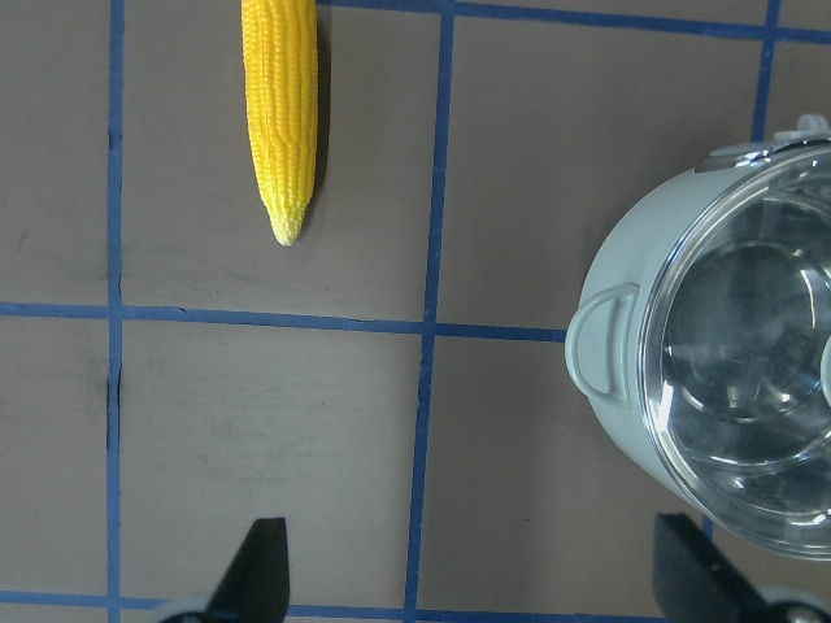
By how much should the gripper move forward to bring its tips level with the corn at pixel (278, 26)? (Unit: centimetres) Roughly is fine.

Around 26 centimetres to go.

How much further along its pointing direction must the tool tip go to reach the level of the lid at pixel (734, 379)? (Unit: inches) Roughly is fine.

11 inches along the approach axis.

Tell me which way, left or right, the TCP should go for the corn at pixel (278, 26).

Looks like left.

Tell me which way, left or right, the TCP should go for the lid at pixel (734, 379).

That's right.

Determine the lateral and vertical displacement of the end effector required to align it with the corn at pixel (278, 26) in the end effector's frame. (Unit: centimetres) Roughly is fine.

It's 10 centimetres to the left and 22 centimetres up in the gripper's frame.

